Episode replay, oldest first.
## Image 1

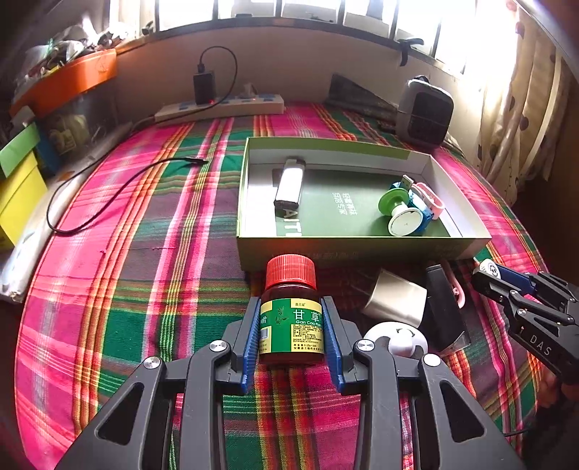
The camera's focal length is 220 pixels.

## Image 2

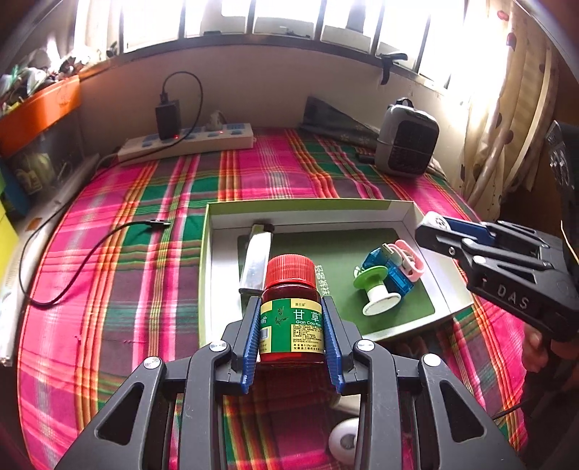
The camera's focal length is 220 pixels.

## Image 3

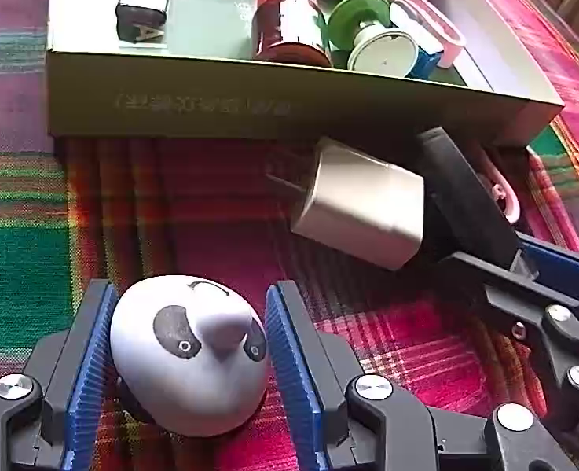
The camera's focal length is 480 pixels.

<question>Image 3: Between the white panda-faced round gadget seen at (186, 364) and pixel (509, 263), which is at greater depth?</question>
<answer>Pixel (509, 263)</answer>
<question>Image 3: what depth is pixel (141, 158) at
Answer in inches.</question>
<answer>5.9 inches</answer>
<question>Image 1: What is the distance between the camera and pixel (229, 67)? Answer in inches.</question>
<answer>14.2 inches</answer>
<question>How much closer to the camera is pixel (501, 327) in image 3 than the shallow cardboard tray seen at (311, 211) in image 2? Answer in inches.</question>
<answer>3.5 inches</answer>
